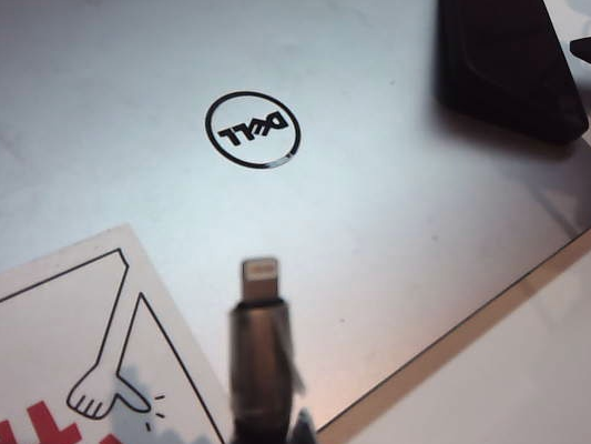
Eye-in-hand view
Measured from the camera, the closer of pixel <193, 252> and pixel <574, 302> is pixel <193, 252>.
Looking at pixel <185, 127> and pixel <118, 233>, what sits nearer the lens is pixel <118, 233>.
The straight-line distance between pixel <574, 302> and pixel <95, 109> is 22.9 cm.
The real-world distance between pixel <138, 341> and pixel <118, 233> is approximately 3.9 cm.
The z-distance from the camera to pixel <95, 109> is 20.3 cm.
Pixel <138, 341> has a depth from the camera of 16.4 cm.
The range from the camera to pixel <73, 161> is 19.0 cm.
The vector from pixel <193, 252> to pixel <185, 127> has a length of 5.6 cm.
